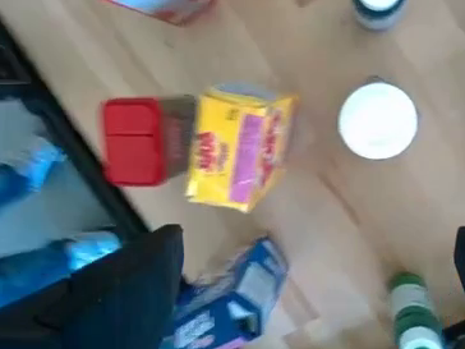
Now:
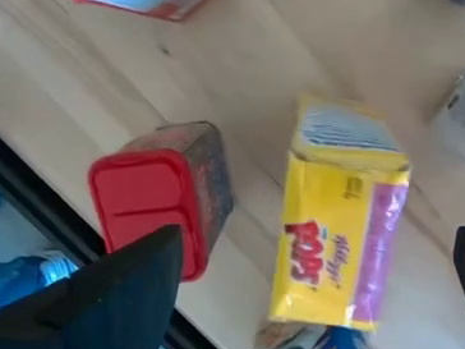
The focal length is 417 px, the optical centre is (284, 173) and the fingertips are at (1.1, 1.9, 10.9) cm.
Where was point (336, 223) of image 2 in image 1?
[222, 134]
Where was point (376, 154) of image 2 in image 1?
[251, 99]
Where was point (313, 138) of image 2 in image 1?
[219, 88]
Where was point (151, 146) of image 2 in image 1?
[143, 97]
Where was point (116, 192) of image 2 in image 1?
[114, 120]
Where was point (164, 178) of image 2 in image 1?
[144, 115]
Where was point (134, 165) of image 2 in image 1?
[128, 104]
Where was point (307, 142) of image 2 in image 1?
[215, 89]
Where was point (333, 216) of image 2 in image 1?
[221, 130]
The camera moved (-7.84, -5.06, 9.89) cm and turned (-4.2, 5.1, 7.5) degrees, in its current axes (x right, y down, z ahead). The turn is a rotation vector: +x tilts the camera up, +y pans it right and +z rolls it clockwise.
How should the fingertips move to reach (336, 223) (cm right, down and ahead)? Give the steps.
In image 1: (222, 134)
Lens distortion: small
Corrected for the turn = (222, 134) rotated by (4.2, -5.1, -7.5) degrees = (176, 113)
Parallax in x = 176 - 336 = -160 px
Pixels from centre = 176 - 284 = -108 px
Depth = (focal length * move right - pixels from centre * move ahead) / parallax = (417 * (-7.84) - (-108) * 9.89) / (-160) = (-3269.28 - (-1068.12)) / (-160) = -2201.16 / (-160) = 13.8 cm
Right of the camera = (x - centre x) * depth / focal length = (336 - 284) * 13.8 / 417 = 1.7 cm
Down from the camera = (y - centre y) * depth / focal length = (223 - 173) * 13.8 / 417 = 1.7 cm
From the fingertips = (right, down, depth) - fingertips = (1.7, 1.7, 13.8) - (1.1, 1.9, 10.9) = (0.6, -0.2, 2.9) cm
If I closed now, would that point be between the fingertips? no
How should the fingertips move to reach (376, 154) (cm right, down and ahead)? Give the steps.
In image 1: (251, 99)
Lens distortion: small
Corrected for the turn = (251, 99) rotated by (4.2, -5.1, -7.5) degrees = (201, 74)
Parallax in x = 201 - 376 = -175 px
Pixels from centre = 201 - 284 = -83 px
Depth = (focal length * move right - pixels from centre * move ahead) / parallax = (417 * (-7.84) - (-83) * 9.89) / (-175) = (-3269.28 - (-820.87)) / (-175) = -2448.41 / (-175) = 14.0 cm
Right of the camera = (x - centre x) * depth / focal length = (376 - 284) * 14.0 / 417 = 3.1 cm
Down from the camera = (y - centre y) * depth / focal length = (154 - 173) * 14.0 / 417 = -0.6 cm
From the fingertips = (right, down, depth) - fingertips = (3.1, -0.6, 14.0) - (1.1, 1.9, 10.9) = (2.0, -2.5, 3.1) cm
If I closed now, would that point be between the fingertips? no
